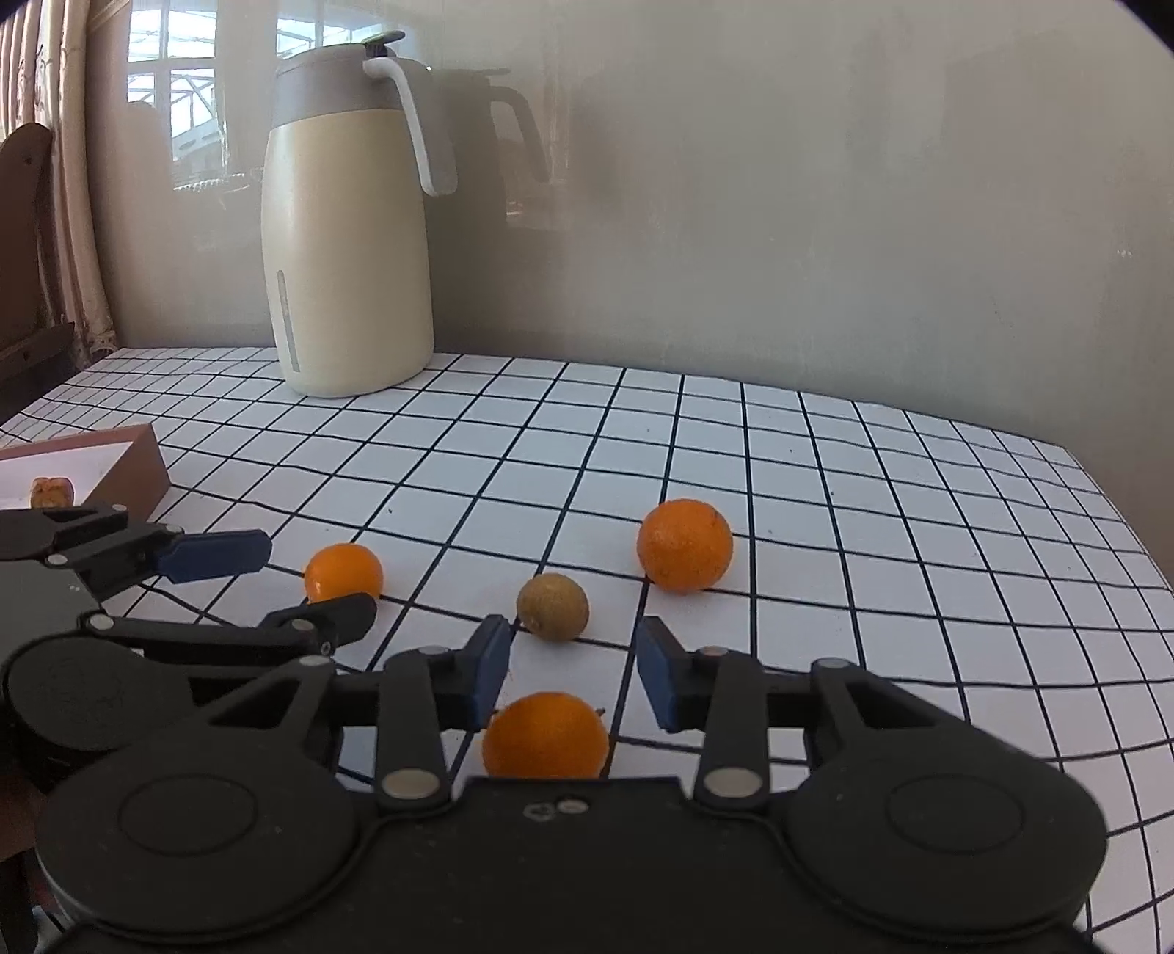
**Question:** What depth would a depth sensor at the camera report for the black grid at x=963, y=561?
**Answer:** 241 mm.

**Question:** Teleop here, how wide is the biggest orange at x=687, y=541 so I can set the jaws?
**Answer:** 39 mm.

**Question:** Could a parallel gripper set to 50 mm close around the small brown round fruit at x=552, y=604? Write 1 for yes and 0 for no.
**Answer:** 1

**Question:** Tell me which of the grey lid at x=323, y=81 and the small brown round fruit at x=552, y=604 sits nearer to the lens.
**Answer:** The small brown round fruit.

**Question:** how far is the black grid at x=963, y=561 from the biggest orange at x=687, y=541 in real life
**Answer:** 171 mm.

